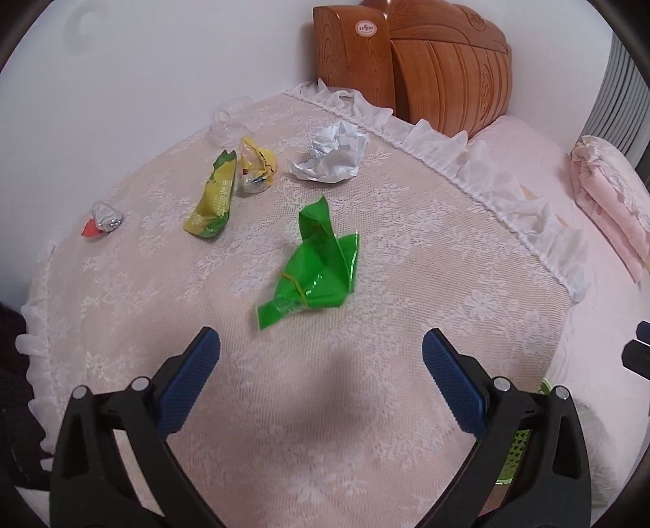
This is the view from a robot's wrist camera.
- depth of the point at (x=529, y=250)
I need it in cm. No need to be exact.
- around 20 cm
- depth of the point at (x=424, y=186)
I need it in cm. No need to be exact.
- around 25 cm
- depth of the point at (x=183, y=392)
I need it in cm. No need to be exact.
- around 7 cm
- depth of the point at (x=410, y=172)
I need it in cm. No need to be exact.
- around 27 cm
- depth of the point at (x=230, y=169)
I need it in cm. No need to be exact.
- around 25 cm
